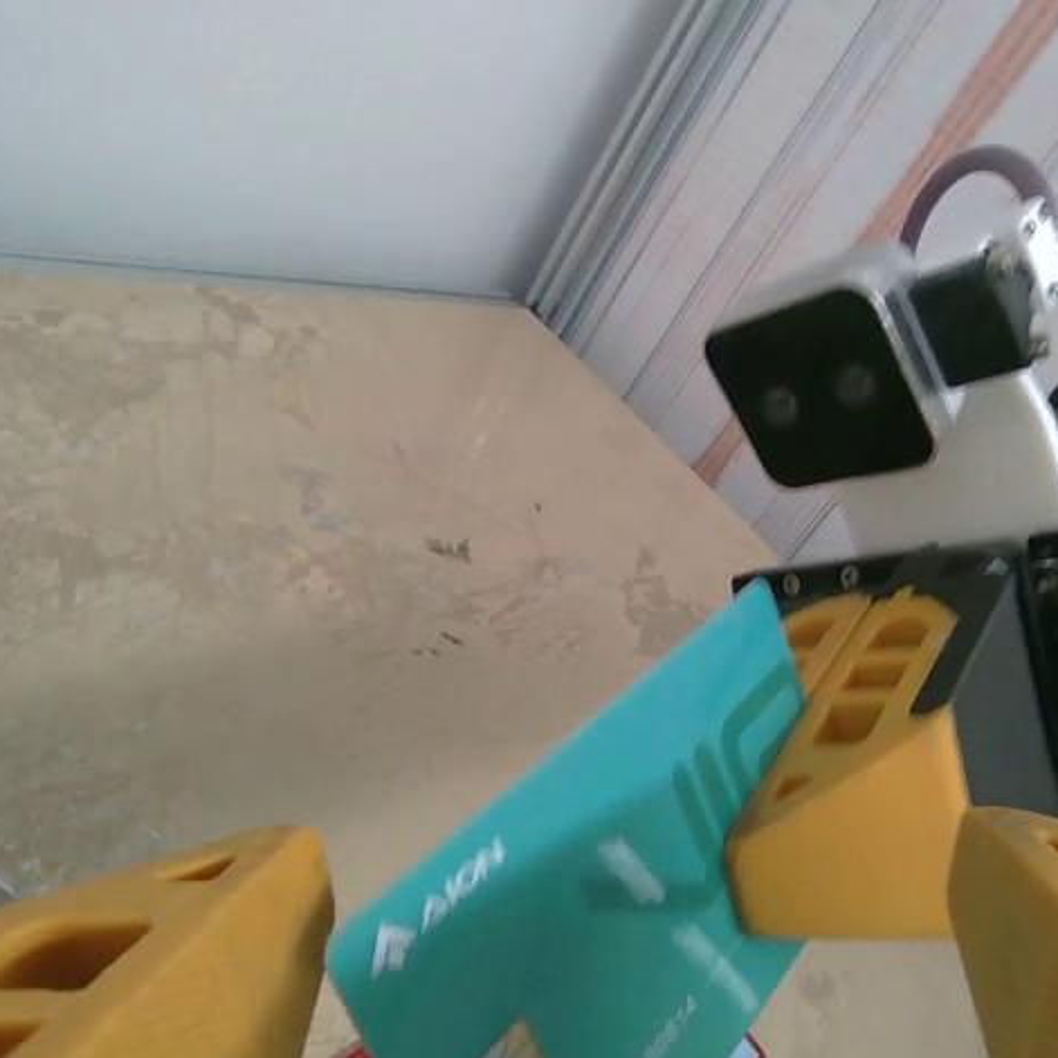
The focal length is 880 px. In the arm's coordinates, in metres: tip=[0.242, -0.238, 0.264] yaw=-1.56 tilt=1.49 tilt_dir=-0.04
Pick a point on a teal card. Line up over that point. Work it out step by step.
Teal card: pixel (567, 942)
Spot straight below the gripper: (560, 932)
Error right in the picture ≈ 0.002 m
Error up in the picture ≈ 0.001 m
Picture right, in the arm's axes = (cos(yaw), sin(yaw)) = (cos(-1.56), sin(-1.56)) = (0.011, -1.000)
Picture up, in the arm's axes = (-sin(yaw), cos(yaw)) = (1.000, 0.011)
Move = error right × picture right + error up × picture up = 0.002 × (0.011, -1.000) + 0.001 × (1.000, 0.011) = (0.001, -0.002) m
Target = tip + move = (0.242, -0.238) + (0.001, -0.002) = (0.243, -0.240) m
Length of the move = √(0.001² + (-0.002)²) = 0.002 m
Already lined up (within 0.02 m)? 0.002 < 0.02, so yes
